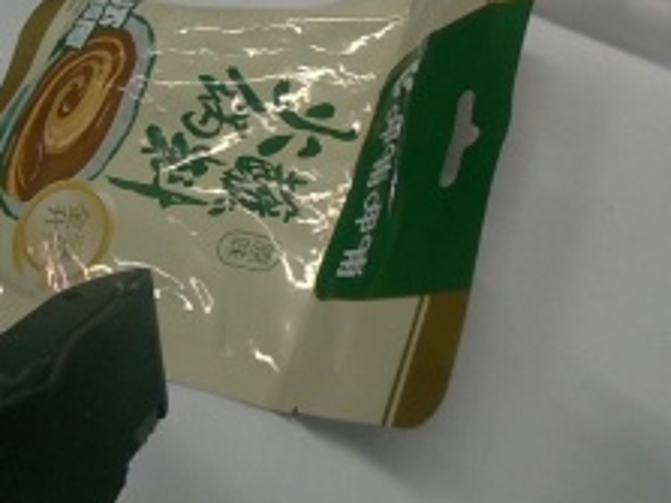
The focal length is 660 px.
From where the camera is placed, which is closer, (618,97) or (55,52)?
(618,97)

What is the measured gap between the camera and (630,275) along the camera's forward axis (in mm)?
142

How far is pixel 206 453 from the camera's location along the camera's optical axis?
14.9 cm

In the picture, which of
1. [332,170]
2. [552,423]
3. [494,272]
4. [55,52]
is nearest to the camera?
[552,423]

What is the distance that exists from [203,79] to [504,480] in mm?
134

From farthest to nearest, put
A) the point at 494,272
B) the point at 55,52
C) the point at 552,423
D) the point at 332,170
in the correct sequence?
the point at 55,52
the point at 332,170
the point at 494,272
the point at 552,423

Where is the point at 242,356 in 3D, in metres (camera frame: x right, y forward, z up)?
(-0.021, 0.157, -0.025)

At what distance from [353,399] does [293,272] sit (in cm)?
4.5

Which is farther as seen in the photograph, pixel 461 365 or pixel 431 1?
pixel 431 1

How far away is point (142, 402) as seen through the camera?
0.280ft

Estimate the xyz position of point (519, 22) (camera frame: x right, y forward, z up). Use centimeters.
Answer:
(4.2, 14.4, 5.2)

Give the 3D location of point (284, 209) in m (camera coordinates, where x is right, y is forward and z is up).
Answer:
(-0.012, 0.171, 0.011)

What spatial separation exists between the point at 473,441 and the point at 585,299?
4.1 centimetres

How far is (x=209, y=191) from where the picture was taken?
176mm

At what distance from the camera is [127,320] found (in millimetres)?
83

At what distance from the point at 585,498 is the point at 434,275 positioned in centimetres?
5.3

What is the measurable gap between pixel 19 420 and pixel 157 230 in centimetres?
11.3

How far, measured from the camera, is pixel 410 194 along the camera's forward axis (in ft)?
0.482

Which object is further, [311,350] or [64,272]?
[64,272]

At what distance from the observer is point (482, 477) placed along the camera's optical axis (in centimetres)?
13.0

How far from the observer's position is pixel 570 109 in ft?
0.557

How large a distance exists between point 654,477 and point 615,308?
1.44 inches

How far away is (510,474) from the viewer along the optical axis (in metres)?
0.128
